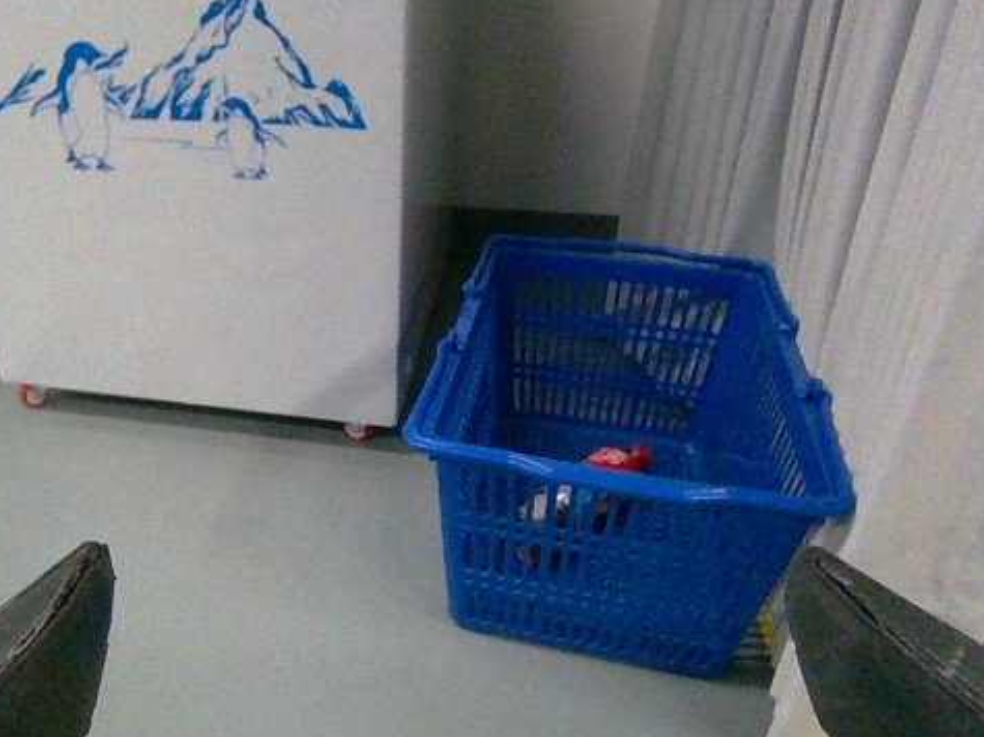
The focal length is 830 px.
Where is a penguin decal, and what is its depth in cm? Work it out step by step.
Position in the image: (81, 102)
Edge pixels: (69, 162), (88, 43)
Size in the image = sqrt((88 - 69)^2 + (162 - 43)^2) = 121 px
True size: about 12.9 cm
Depth = focal length * true size / size in the image = 830 * 12.9 / 121 = 88.5 cm
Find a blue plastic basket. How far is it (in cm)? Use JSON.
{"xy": [556, 566], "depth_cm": 73.5}
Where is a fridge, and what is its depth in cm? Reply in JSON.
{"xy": [189, 81], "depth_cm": 81.2}
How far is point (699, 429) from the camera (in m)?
1.023
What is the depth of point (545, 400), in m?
1.075
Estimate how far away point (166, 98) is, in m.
0.824
